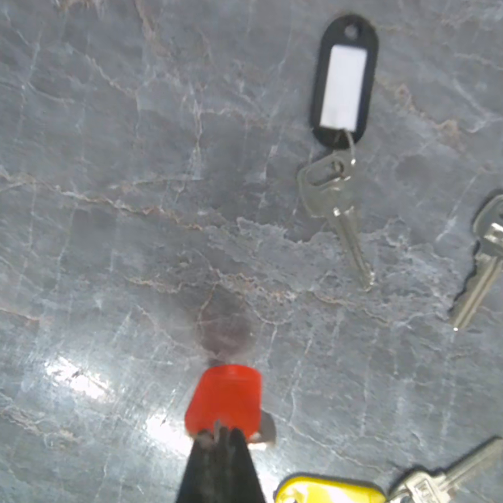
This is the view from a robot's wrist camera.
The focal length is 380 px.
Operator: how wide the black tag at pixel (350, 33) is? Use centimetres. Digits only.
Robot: 2.3
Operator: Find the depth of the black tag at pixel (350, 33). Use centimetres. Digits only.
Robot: 14.9
